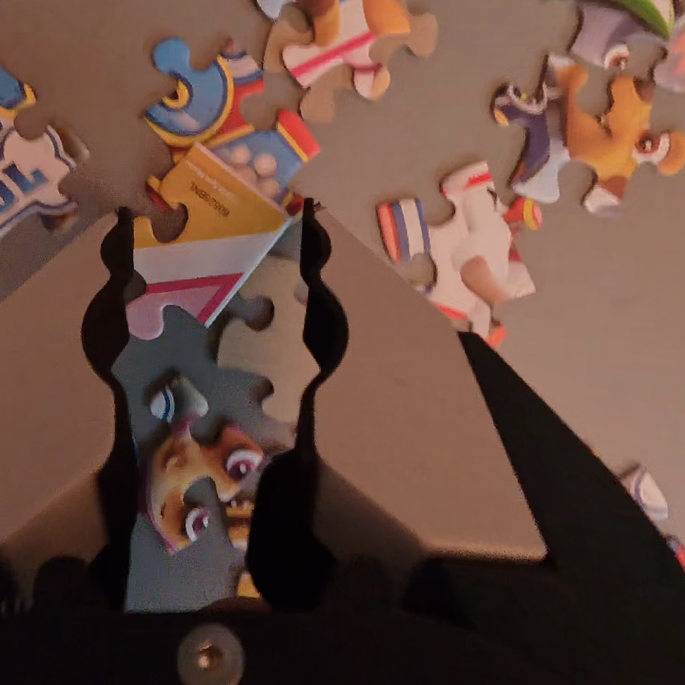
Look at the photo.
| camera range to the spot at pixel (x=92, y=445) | 7 centimetres |
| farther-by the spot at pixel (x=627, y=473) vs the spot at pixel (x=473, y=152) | 3 centimetres |
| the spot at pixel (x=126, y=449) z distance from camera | 7 centimetres |
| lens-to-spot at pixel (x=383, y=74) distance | 15 centimetres |
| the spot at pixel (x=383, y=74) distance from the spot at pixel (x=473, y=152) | 3 centimetres |
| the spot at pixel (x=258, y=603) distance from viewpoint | 17 centimetres |
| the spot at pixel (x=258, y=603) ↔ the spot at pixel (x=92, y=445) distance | 12 centimetres |
